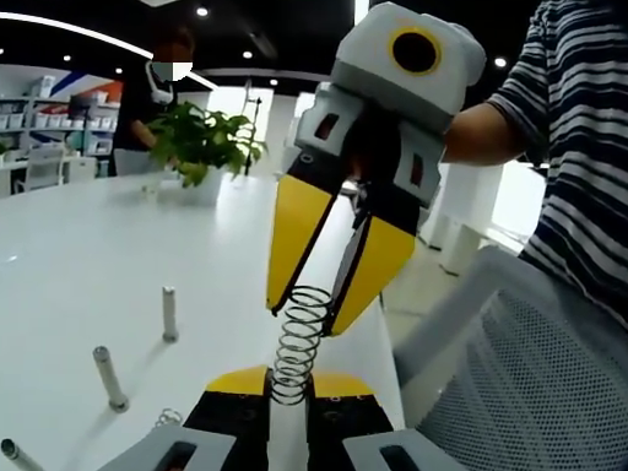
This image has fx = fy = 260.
What's the distance to the spot at 250,304 from the camera position? (in cm) Answer in JSON.
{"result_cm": 31}

What's the z-distance of the spot at 218,371 from the camera? (in cm) Answer in JSON.
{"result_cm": 19}

Let me know the depth of the spot at 95,293. (in cm) Answer in JSON.
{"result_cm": 22}

